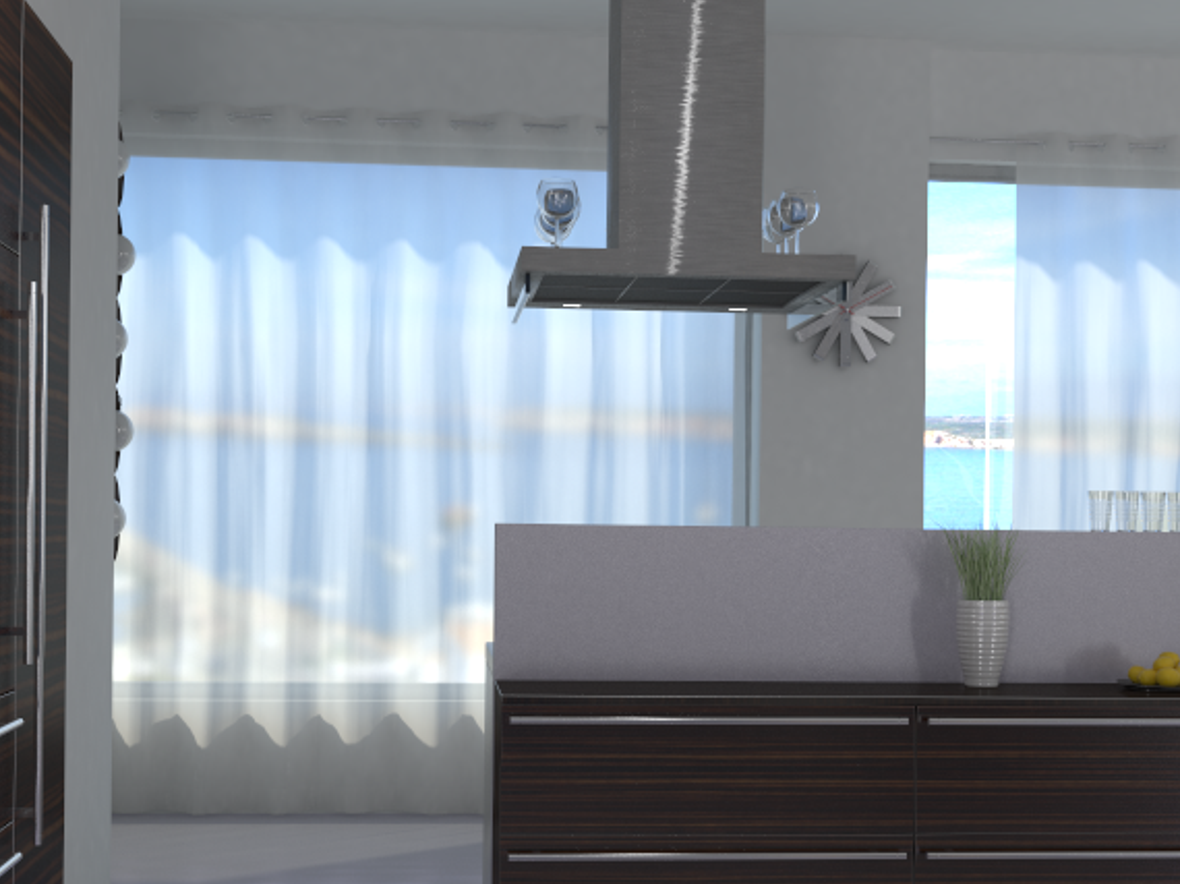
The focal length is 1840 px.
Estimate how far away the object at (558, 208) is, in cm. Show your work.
Edges: (559, 180), (557, 246)
Physical span ≈ 19.8 cm
Apparent span = sqrt((559 - 557)^2 + (246 - 180)^2) = 66 px
Distance = focal length * physical span / apparent span = 1840 * 19.8 / 66 = 552.0 cm
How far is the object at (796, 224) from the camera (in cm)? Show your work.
Edges: (794, 194), (794, 254)
Physical span ≈ 18.1 cm
Apparent span = 254 - 194 = 60 px
Distance = focal length * physical span / apparent span = 1840 * 18.1 / 60 = 555.1 cm
